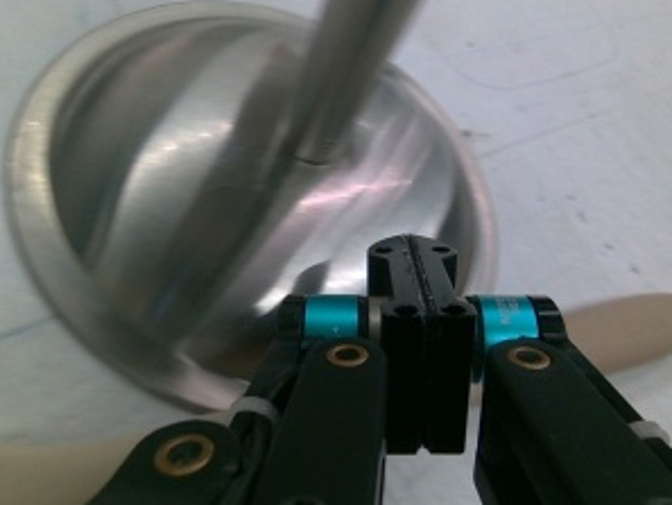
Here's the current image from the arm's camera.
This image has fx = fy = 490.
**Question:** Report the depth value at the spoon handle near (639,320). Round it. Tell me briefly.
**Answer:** Approximately 7 inches.

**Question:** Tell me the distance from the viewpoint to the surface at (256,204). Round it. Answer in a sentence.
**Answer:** It's 6 inches away.

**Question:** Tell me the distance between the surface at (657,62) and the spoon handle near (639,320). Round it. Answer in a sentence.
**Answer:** They're about 8 inches apart.

